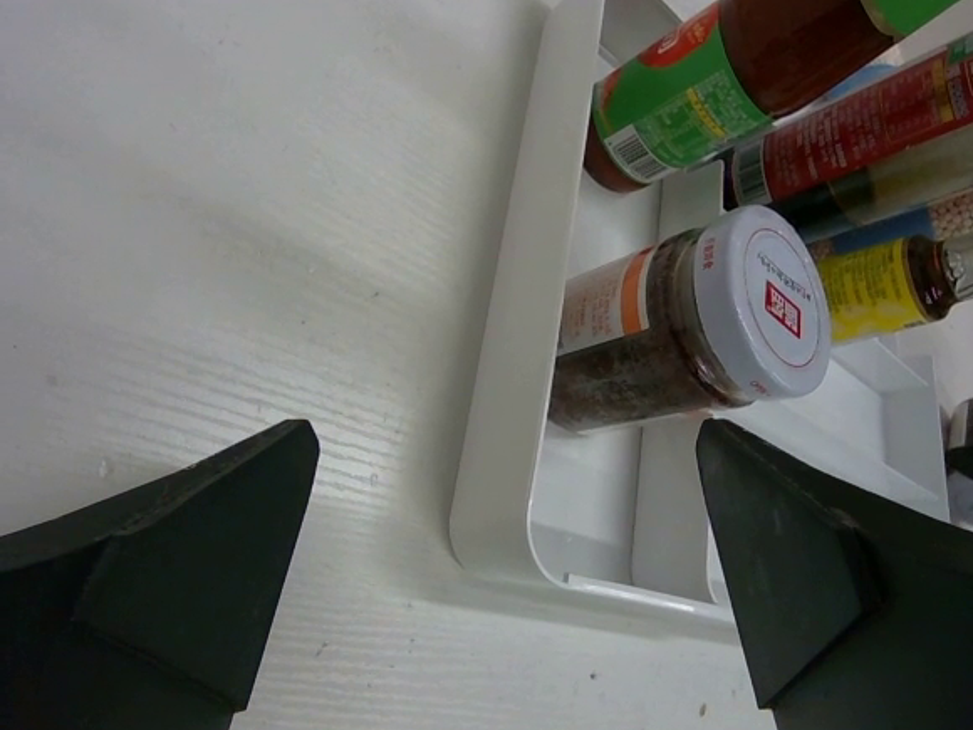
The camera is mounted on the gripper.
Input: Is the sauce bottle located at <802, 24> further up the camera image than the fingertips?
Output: Yes.
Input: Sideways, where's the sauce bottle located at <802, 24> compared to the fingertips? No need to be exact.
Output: Should be 101 mm to the right.
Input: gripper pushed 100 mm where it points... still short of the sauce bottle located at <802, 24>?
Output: yes
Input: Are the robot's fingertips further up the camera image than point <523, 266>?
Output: No.
